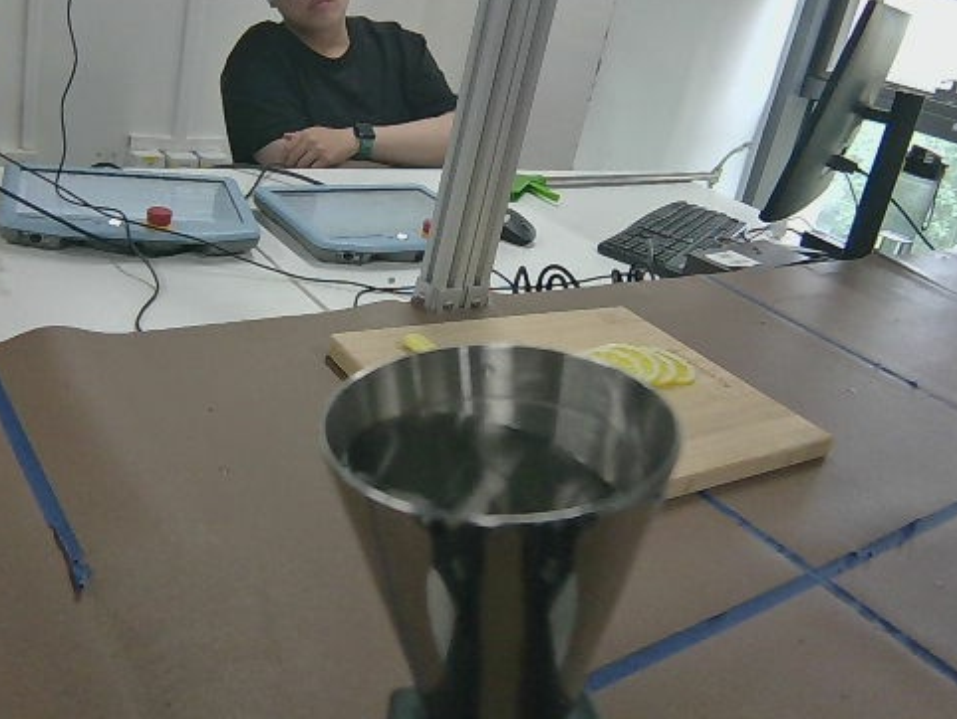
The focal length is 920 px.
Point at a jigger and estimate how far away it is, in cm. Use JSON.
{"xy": [501, 471], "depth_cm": 19.3}
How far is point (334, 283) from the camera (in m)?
1.111
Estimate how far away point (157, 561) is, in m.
0.471
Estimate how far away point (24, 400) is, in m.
0.576
